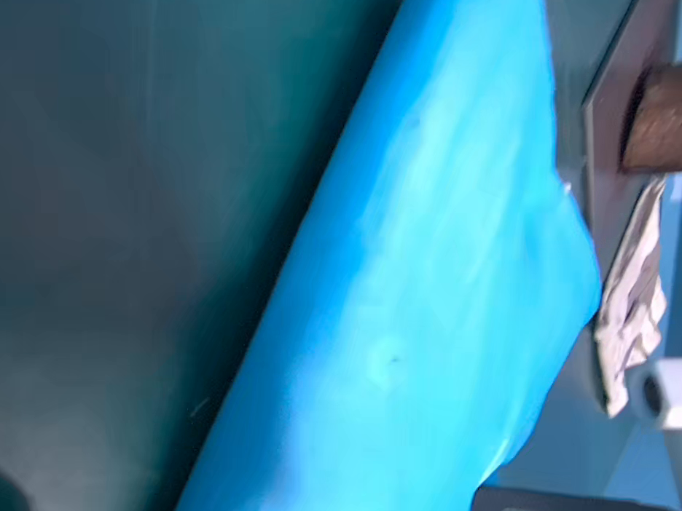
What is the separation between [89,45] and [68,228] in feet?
0.099

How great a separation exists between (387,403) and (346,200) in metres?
0.056

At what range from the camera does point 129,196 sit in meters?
0.087

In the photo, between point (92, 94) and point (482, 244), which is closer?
point (92, 94)

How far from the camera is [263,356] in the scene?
0.364ft

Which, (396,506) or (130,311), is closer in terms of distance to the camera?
(130,311)

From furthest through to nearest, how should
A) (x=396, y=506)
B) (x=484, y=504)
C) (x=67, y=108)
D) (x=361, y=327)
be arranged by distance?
(x=484, y=504), (x=396, y=506), (x=361, y=327), (x=67, y=108)

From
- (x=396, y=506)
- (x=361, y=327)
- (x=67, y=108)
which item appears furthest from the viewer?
(x=396, y=506)

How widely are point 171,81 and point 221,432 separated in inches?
2.84

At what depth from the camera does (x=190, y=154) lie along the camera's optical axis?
9.6 cm

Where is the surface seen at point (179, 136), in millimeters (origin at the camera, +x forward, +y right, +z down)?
(93, -32, -22)

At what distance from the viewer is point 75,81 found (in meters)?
0.073

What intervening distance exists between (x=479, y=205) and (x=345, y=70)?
0.054 m

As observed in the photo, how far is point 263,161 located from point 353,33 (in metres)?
0.041

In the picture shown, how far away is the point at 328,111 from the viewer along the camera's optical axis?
0.129 m

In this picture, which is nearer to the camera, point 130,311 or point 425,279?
point 130,311

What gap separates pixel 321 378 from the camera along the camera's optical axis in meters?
0.116

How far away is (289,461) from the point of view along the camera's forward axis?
0.113 metres

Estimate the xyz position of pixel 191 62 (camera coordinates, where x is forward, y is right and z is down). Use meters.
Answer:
(0.092, -0.029, -0.036)

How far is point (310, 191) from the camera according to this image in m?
0.131

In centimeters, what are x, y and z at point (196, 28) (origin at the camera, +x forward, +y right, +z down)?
(9.1, -2.8, -4.2)

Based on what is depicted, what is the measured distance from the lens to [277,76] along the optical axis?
4.38 inches

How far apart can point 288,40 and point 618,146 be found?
1.010 ft
